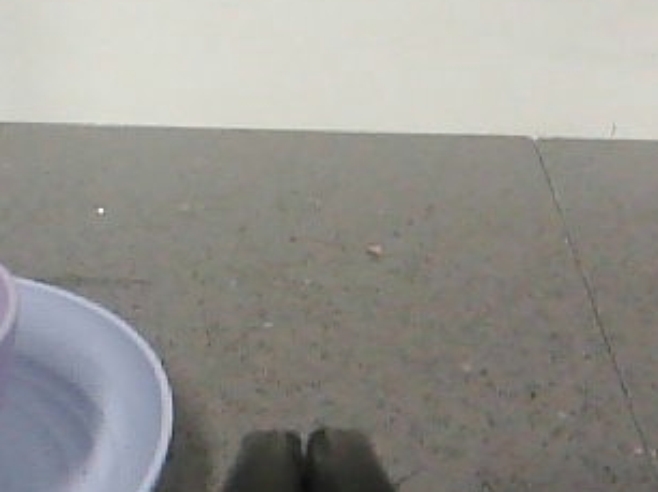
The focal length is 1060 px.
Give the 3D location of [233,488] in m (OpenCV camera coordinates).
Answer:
(-0.009, 0.023, 0.101)

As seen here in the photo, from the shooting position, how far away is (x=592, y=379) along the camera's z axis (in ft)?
1.234

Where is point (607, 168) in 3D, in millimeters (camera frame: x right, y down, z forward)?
(153, -42, 590)

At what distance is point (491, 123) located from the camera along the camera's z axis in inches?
25.55

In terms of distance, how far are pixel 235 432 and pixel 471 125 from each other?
356 mm

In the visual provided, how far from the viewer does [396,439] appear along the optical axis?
34.0 centimetres

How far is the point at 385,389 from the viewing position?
1.207ft

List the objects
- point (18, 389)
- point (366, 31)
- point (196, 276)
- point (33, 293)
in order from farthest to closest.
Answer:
point (366, 31) > point (196, 276) > point (33, 293) > point (18, 389)

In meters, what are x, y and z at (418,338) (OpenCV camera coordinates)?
(0.034, 0.035, 0.403)

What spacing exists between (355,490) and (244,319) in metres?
0.317

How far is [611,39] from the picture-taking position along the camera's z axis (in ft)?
2.049

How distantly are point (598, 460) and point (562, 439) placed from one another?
0.048 feet

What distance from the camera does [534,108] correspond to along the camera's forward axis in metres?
0.643

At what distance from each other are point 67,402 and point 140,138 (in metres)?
0.334

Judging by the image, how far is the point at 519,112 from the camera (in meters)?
0.645

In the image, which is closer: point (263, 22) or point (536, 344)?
point (536, 344)

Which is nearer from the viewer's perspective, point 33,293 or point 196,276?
point 33,293

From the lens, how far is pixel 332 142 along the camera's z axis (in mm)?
632

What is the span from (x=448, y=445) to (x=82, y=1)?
0.412 meters

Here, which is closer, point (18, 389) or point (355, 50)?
point (18, 389)

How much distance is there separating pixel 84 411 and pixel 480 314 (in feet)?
0.559

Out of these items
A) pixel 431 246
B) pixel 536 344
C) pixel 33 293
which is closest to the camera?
pixel 33 293

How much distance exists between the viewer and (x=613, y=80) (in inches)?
24.93
